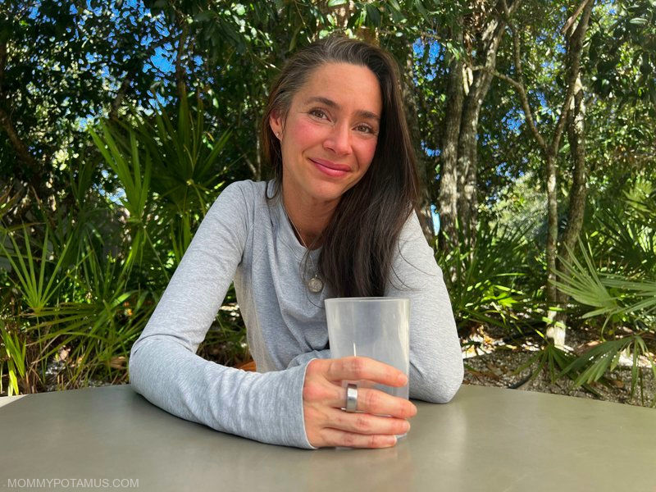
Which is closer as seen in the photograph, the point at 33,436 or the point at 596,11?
the point at 33,436

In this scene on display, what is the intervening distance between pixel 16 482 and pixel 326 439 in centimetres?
31

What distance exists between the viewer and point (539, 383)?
3762 millimetres

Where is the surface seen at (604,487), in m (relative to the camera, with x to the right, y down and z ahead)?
(0.26, 0.22, 0.60)

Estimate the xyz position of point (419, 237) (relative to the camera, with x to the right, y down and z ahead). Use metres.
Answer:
(0.19, -0.02, 1.32)

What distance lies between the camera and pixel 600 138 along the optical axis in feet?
19.5

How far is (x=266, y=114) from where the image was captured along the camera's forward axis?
1.58 m

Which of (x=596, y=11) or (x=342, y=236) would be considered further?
(x=596, y=11)

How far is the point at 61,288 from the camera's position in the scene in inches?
121

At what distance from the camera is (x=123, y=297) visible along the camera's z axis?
9.45ft

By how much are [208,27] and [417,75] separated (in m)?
3.39

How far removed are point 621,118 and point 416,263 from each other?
5.12 metres

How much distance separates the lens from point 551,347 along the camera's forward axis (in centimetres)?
327

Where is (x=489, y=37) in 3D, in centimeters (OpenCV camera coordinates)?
(123, -159, 487)

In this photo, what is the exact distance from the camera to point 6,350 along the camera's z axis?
10.0ft

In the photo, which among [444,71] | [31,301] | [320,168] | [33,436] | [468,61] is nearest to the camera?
[33,436]

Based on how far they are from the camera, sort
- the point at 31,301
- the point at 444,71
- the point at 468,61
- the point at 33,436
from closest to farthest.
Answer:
the point at 33,436, the point at 31,301, the point at 468,61, the point at 444,71

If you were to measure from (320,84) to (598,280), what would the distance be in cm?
189

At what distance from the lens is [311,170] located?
130 centimetres

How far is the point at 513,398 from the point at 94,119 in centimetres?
385

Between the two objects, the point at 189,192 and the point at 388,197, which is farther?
the point at 189,192

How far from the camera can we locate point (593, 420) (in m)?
0.85

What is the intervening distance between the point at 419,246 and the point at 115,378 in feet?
8.19
